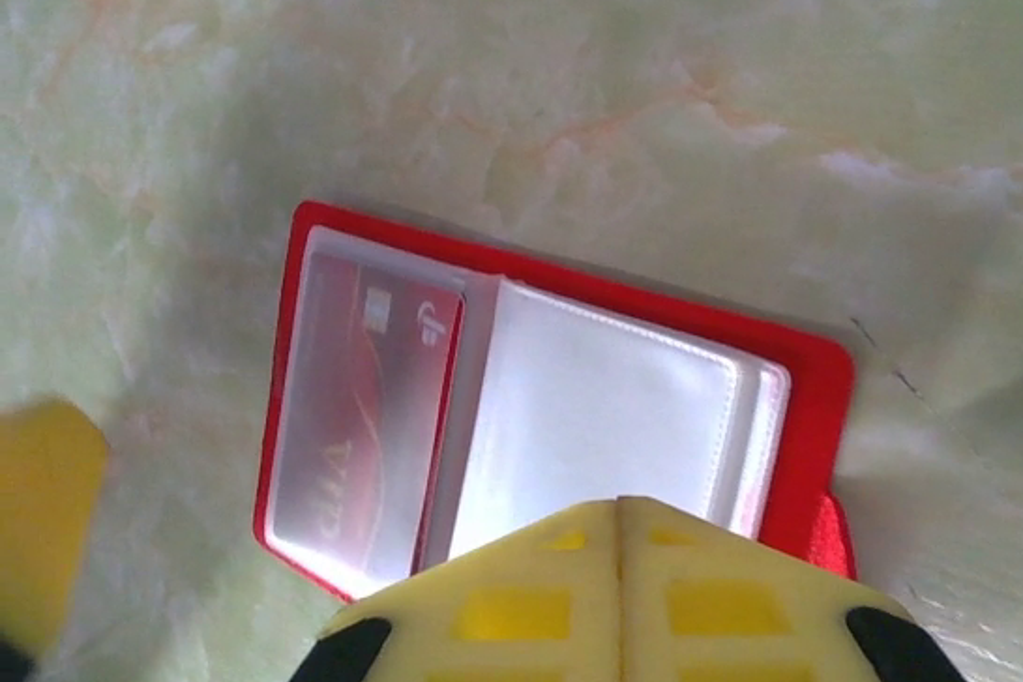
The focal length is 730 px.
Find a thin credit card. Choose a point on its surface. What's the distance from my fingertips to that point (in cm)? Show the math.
Where the fingertips would meet: at (618, 536), depth: about 9.3 cm
Thin credit card: at (377, 332), depth: about 19.0 cm
Forward = object depth - fingertip depth = 19.0 - 9.3 = 9.7 cm
Right of the fingertips: about -6.1 cm
Down from the fingertips: about -1.5 cm
Total distance = sqrt(forward^2 + right^2 + down^2) = sqrt(9.7^2 + (-6.1)^2 + (-1.5)^2) = 11.6 cm
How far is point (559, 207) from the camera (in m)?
0.18
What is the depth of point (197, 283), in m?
0.24
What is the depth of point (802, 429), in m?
0.15
